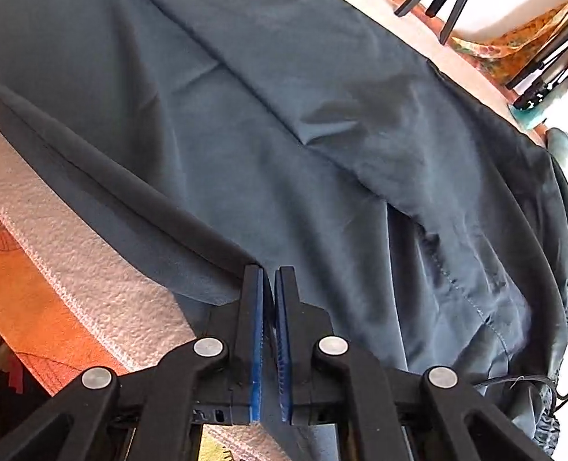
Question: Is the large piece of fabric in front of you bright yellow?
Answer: No, the large piece of fabric is dark grey-blue.

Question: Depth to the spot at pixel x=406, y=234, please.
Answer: approximately 9.2 inches

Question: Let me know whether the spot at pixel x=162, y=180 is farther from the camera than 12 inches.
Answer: no

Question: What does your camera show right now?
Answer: A dark grey-blue garment is spread over a pale pinkish surface with orange fabric nearby, and two black gripper fingers reach in from the bottom, pinching or touching the dark cloth.

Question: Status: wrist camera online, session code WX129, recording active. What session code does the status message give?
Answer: The session code is WX129.

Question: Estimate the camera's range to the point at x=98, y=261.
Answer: approximately 6.7 inches

